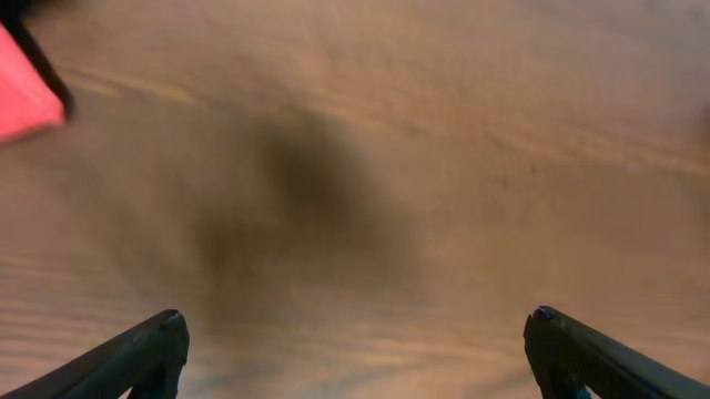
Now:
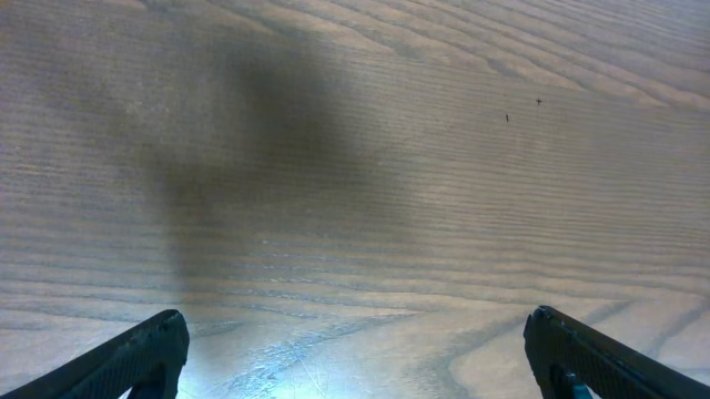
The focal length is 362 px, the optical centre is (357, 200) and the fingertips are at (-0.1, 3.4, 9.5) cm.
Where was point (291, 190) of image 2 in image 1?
[315, 249]
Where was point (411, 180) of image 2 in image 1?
[420, 240]
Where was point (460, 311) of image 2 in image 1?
[472, 361]
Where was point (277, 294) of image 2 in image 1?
[305, 341]
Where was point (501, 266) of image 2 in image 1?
[509, 318]
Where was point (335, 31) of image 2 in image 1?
[351, 117]
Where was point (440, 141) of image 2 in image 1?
[446, 206]
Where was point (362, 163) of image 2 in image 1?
[376, 225]
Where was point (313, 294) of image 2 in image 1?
[336, 341]
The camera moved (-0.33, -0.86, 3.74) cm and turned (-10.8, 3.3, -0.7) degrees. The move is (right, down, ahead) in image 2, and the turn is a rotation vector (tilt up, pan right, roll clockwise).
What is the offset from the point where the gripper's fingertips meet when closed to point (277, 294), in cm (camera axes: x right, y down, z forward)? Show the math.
Match in image 1: (305, 341)
Lens distortion: small
Without the rotation = (305, 341) rotated by (10.8, -3.3, 0.7) degrees = (286, 267)
Disparity in y = 267 − 294 = -27 px
Pixels from centre = 267 − 200 = 67 px
Depth = (focal length × move down − pixels from centre × move ahead) ÷ disparity = (362 × (-0.86) − 67 × 3.74) ÷ (-27) = (-311.32 − 250.58) ÷ (-27) = -561.9 ÷ (-27) = 20.8 cm
Right of the camera = (x − centre x) × depth ÷ focal length = (277 − 357) × 20.8 ÷ 362 = -4.6 cm
Down from the camera = (y − centre y) × depth ÷ focal length = (294 − 200) × 20.8 ÷ 362 = 5.4 cm
Offset = (right, down, depth) − fingertips = (-4.6, 5.4, 20.8) − (-0.1, 3.4, 9.5) = (-4.5, 2.0, 11.3) cm
Between the fingers? no
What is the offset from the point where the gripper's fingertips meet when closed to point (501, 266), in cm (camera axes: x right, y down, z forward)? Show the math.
Match in image 1: (509, 318)
Lens distortion: small
Without the rotation = (509, 318) rotated by (10.8, -3.3, 0.7) degrees = (478, 246)
Disparity in x = 478 − 501 = -23 px
Pixels from centre = 478 − 357 = 121 px
Depth = (focal length × move right − pixels from centre × move ahead) ÷ disparity = (362 × (-0.33) − 121 × 3.74) ÷ (-23) = (-119.46 − 452.54) ÷ (-23) = -572 ÷ (-23) = 24.9 cm
Right of the camera = (x − centre x) × depth ÷ focal length = (501 − 357) × 24.9 ÷ 362 = 9.9 cm
Down from the camera = (y − centre y) × depth ÷ focal length = (266 − 200) × 24.9 ÷ 362 = 4.5 cm
Offset = (right, down, depth) − fingertips = (9.9, 4.5, 24.9) − (-0.1, 3.4, 9.5) = (10.0, 1.1, 15.4) cm
Between the fingers? no
